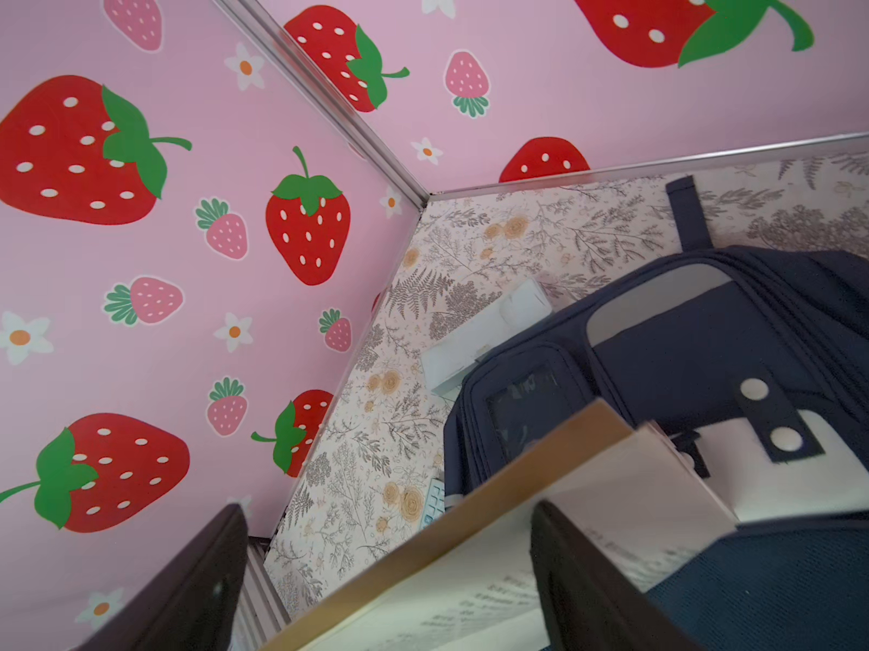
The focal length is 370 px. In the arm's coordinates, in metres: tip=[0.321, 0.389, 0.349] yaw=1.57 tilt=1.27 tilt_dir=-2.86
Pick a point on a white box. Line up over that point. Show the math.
White box: pixel (483, 337)
Spot straight below the gripper: (404, 530)
Error right in the picture ≈ -0.092 m (measured in the arm's xy plane; from this camera angle, the point appears right of the landing spot)
Error up in the picture ≈ 0.270 m
Picture right, in the arm's axes = (cos(yaw), sin(yaw)) = (cos(1.57), sin(1.57)) = (0.001, 1.000)
Picture up, in the arm's axes = (-sin(yaw), cos(yaw)) = (-1.000, 0.001)
Move = error right · picture right + error up · picture up = -0.092 · (0.001, 1.000) + 0.270 · (-1.000, 0.001) = (-0.270, -0.092) m
Goal = tip + move = (0.321, 0.389) + (-0.270, -0.092) = (0.051, 0.297) m
Length of the move = √((-0.270)² + (-0.092)²) = 0.285 m
Lined up before moving (within 0.02 m)? 0.285 ≥ 0.02, so no
